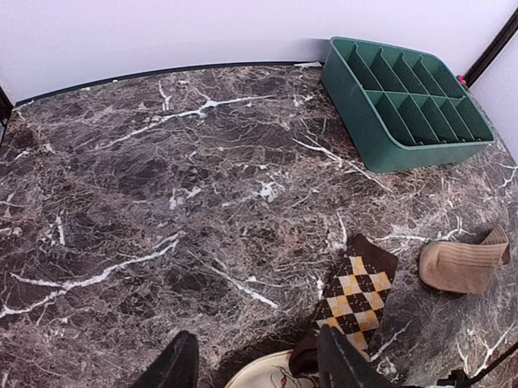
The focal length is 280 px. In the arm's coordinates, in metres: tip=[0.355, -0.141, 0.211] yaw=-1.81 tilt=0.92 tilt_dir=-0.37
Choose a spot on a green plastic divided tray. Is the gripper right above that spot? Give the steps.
Green plastic divided tray: pixel (409, 116)
Where the gripper would land: (223, 334)
Offset right in the image ≈ 0.290 m
Offset up in the image ≈ 0.308 m
Image right, in the arm's axes = (cos(yaw), sin(yaw)) = (cos(-1.81), sin(-1.81)) = (-0.237, -0.972)
Image up, in the arm's axes = (-sin(yaw), cos(yaw)) = (0.972, -0.237)
Move = offset right × image right + offset up × image up = 0.290 × (-0.237, -0.972) + 0.308 × (0.972, -0.237) = (0.231, -0.355) m
New position = tip + move = (0.355, -0.141) + (0.231, -0.355) = (0.586, -0.496) m
Length of the move = √(0.231² + (-0.355)²) = 0.424 m
Lined up (within 0.02 m)? 0.424 ≥ 0.02, so no
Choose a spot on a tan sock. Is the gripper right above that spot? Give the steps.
Tan sock: pixel (456, 267)
Where the gripper would land: (223, 334)
Offset right in the image ≈ 0.326 m
Offset up in the image ≈ 0.059 m
Image right, in the arm's axes = (cos(yaw), sin(yaw)) = (cos(-1.81), sin(-1.81)) = (-0.237, -0.972)
Image up, in the arm's axes = (-sin(yaw), cos(yaw)) = (0.972, -0.237)
Move = offset right × image right + offset up × image up = 0.326 × (-0.237, -0.972) + 0.059 × (0.972, -0.237) = (-0.020, -0.331) m
New position = tip + move = (0.355, -0.141) + (-0.020, -0.331) = (0.335, -0.472) m
Length of the move = √((-0.020)² + (-0.331)²) = 0.332 m
Lined up (within 0.02 m)? 0.332 ≥ 0.02, so no
